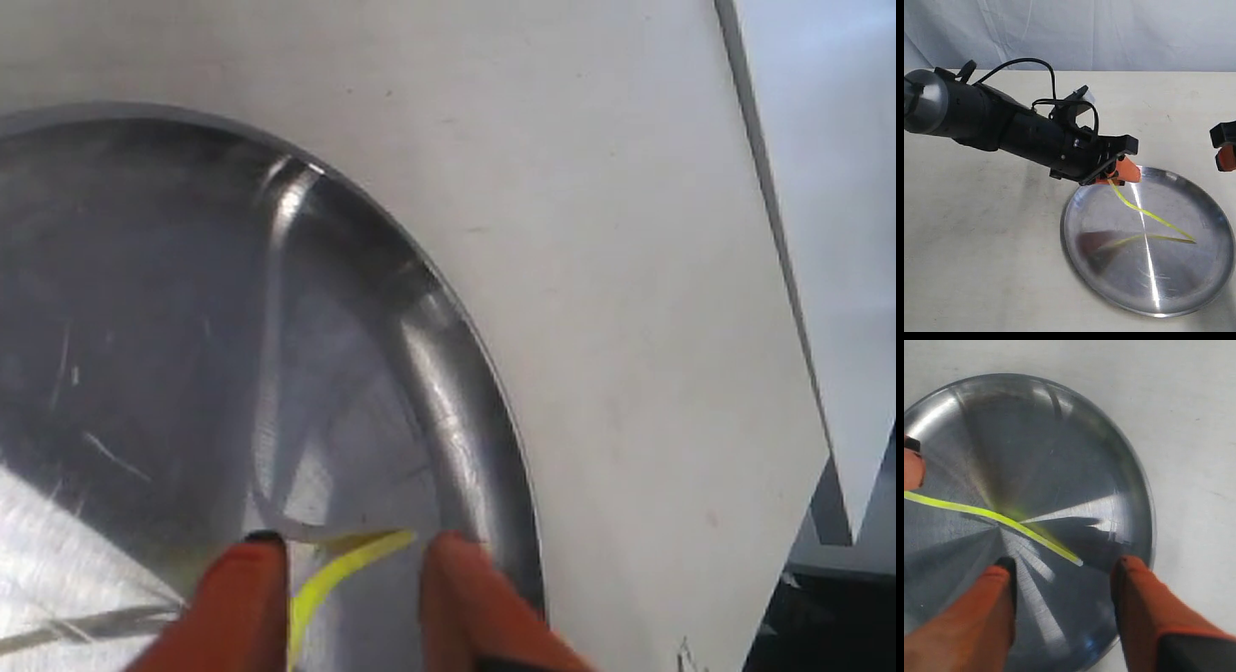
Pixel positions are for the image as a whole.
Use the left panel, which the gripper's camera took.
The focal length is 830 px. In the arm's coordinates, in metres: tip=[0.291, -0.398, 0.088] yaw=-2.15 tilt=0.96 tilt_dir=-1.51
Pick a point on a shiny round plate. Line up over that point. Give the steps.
Shiny round plate: pixel (483, 426)
Spot straight below the gripper: (47, 562)
Gap right in the image ≈ 0.151 m
Gap up in the image ≈ 0.036 m
Image right, in the arm's axes = (cos(yaw), sin(yaw)) = (cos(-2.15), sin(-2.15)) = (-0.547, -0.837)
Image up, in the arm's axes = (-sin(yaw), cos(yaw)) = (0.837, -0.547)
Move = gap right × image right + gap up × image up = 0.151 × (-0.547, -0.837) + 0.036 × (0.837, -0.547) = (-0.052, -0.146) m
Target = tip + move = (0.291, -0.398) + (-0.052, -0.146) = (0.239, -0.544) m
Distance to move = √((-0.052)² + (-0.146)²) = 0.155 m
Lined up already (within 0.02 m)? 0.155 ≥ 0.02, so no
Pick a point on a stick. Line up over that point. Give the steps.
Stick: pixel (321, 586)
Spot straight below the gripper: (47, 562)
Gap right in the image ≈ 0.082 m
Gap up in the image ≈ -0.012 m
Image right, in the arm's axes = (cos(yaw), sin(yaw)) = (cos(-2.15), sin(-2.15)) = (-0.547, -0.837)
Image up, in the arm's axes = (-sin(yaw), cos(yaw)) = (0.837, -0.547)
Move = gap right × image right + gap up × image up = 0.082 × (-0.547, -0.837) + (-0.012) × (0.837, -0.547) = (-0.055, -0.062) m
Target = tip + move = (0.291, -0.398) + (-0.055, -0.062) = (0.236, -0.460) m
Distance to move = √((-0.055)² + (-0.062)²) = 0.083 m
Lined up already (within 0.02 m)? 0.083 ≥ 0.02, so no
